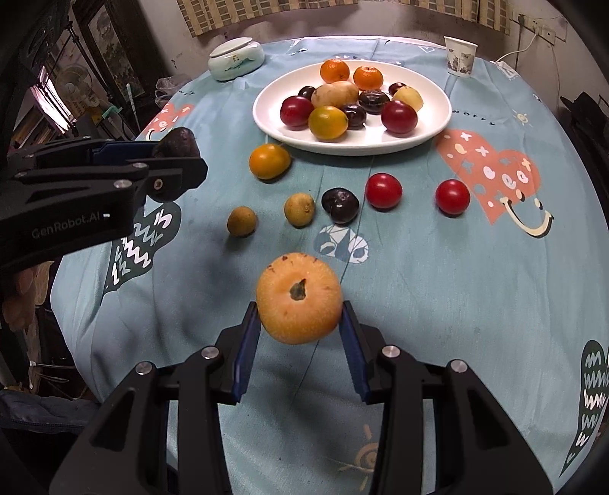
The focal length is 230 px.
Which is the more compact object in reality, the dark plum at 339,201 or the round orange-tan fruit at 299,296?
the dark plum

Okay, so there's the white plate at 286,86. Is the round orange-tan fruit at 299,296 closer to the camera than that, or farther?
closer

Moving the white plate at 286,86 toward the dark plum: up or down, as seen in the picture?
down

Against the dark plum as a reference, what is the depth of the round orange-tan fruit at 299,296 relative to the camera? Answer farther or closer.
closer

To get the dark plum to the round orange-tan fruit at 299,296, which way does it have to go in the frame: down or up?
down

